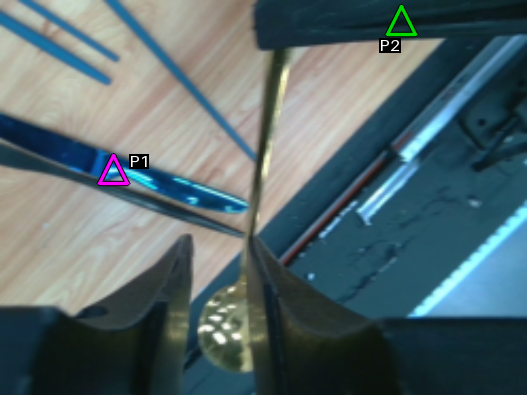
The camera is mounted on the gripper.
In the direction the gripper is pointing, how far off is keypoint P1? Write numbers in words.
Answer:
Four inches
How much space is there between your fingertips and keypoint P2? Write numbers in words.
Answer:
Four inches
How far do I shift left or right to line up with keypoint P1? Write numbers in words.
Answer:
Three inches left
